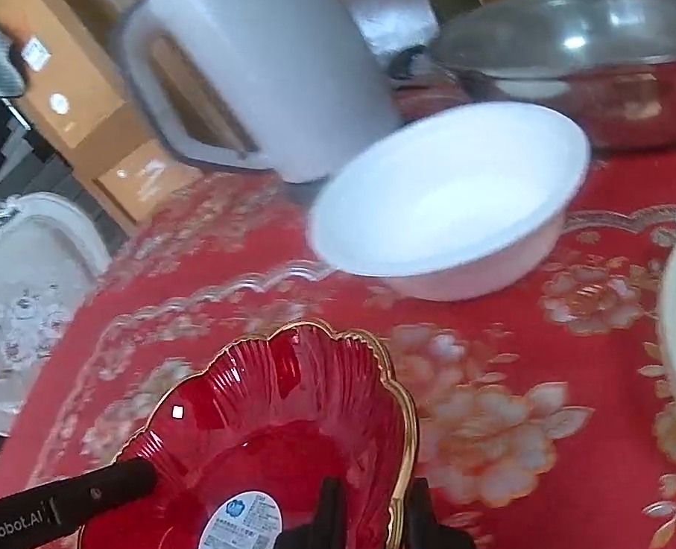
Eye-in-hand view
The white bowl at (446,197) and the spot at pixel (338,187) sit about 0.068 m from each other.
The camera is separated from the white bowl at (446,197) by 0.284 m.
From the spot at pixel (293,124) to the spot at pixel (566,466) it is 0.318 m.
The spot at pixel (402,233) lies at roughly 0.281 m from the camera.
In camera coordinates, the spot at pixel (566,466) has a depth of 0.145 m.
